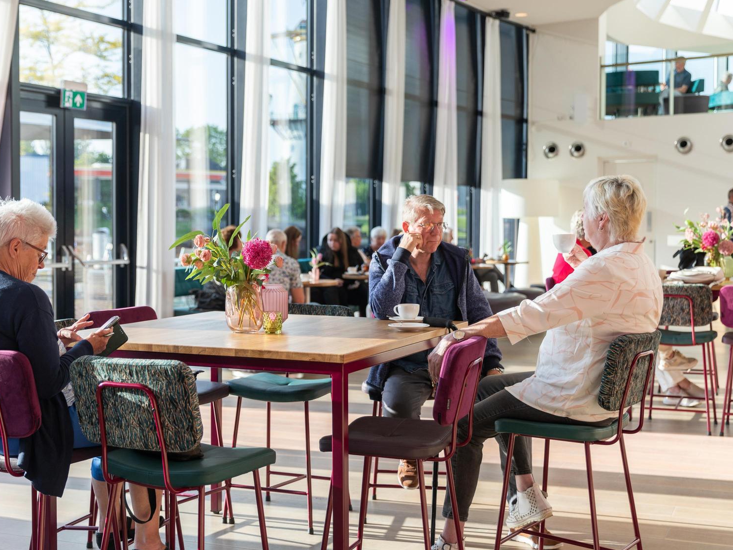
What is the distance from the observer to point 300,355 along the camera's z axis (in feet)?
8.79

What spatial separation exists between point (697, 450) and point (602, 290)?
248cm

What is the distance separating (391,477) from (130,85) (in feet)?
16.0

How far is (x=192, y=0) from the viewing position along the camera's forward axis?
8332 mm

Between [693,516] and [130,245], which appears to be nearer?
[693,516]

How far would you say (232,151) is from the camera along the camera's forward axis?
29.3 feet

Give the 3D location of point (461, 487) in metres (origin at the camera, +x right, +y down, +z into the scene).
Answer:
(0.34, 0.76, 3.11)

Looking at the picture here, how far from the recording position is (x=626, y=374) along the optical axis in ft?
9.50

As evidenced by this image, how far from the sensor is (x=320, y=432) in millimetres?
5337

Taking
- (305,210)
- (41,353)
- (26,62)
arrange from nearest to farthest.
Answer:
(41,353)
(26,62)
(305,210)

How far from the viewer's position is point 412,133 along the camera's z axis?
39.5 ft

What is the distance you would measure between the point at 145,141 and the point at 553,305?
5553mm

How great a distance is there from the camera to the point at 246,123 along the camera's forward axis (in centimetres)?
880

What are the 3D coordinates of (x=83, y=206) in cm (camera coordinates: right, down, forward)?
(-244, -59, 742)

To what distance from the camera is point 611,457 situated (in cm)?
474

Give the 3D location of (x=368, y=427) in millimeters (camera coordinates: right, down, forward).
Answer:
(7, 519, 2968)

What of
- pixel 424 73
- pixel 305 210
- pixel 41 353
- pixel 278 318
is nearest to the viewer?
pixel 41 353

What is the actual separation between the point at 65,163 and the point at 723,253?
17.3ft

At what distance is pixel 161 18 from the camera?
7591 millimetres

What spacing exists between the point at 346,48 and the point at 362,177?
1.61 metres

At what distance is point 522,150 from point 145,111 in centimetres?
914

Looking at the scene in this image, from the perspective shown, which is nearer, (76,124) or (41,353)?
(41,353)
